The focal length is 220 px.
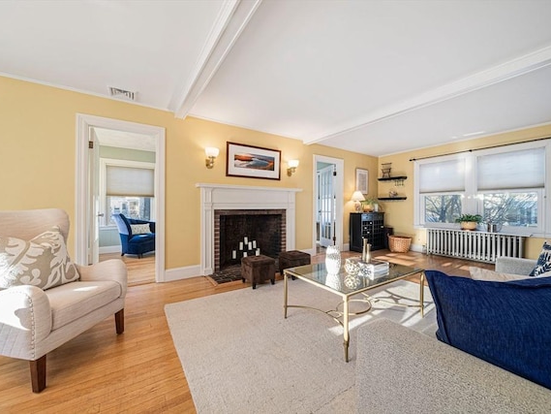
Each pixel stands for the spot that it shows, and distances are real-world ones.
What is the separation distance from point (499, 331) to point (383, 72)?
97.3 inches

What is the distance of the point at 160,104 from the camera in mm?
2959

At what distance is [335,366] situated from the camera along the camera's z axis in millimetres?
1501

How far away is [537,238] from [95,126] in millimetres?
6900

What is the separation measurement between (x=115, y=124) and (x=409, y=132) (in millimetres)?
4731

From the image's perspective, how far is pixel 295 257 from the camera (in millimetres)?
3176

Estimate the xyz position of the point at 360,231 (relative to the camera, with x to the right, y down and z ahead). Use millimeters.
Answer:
(1939, 555, 5229)

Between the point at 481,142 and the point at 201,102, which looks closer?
the point at 201,102

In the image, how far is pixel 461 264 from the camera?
423 centimetres

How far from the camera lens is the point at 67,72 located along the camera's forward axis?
7.37ft

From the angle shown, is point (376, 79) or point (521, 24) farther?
point (376, 79)

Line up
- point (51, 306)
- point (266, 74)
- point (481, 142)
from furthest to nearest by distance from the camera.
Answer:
point (481, 142), point (266, 74), point (51, 306)

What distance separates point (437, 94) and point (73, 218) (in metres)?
4.54

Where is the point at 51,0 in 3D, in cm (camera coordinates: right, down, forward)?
(-154, -142, 147)

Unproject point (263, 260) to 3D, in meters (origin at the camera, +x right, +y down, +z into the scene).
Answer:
(-0.17, 0.71, 2.97)

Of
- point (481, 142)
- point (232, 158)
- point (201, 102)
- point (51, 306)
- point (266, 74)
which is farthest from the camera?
point (481, 142)

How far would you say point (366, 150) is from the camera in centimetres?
552

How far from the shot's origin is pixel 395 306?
2401mm

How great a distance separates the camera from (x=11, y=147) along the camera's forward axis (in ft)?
7.46

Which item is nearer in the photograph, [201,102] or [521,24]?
[521,24]

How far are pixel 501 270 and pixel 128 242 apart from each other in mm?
5558

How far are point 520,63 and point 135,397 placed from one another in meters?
4.01

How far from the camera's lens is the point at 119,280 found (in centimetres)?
178
